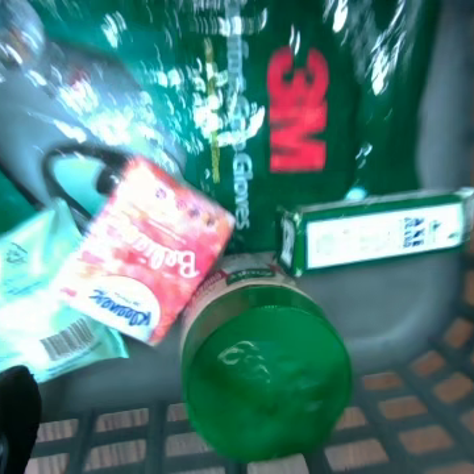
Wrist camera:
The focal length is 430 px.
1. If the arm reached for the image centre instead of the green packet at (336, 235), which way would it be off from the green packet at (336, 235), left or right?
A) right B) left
B)
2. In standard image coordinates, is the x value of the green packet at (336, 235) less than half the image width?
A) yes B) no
B)
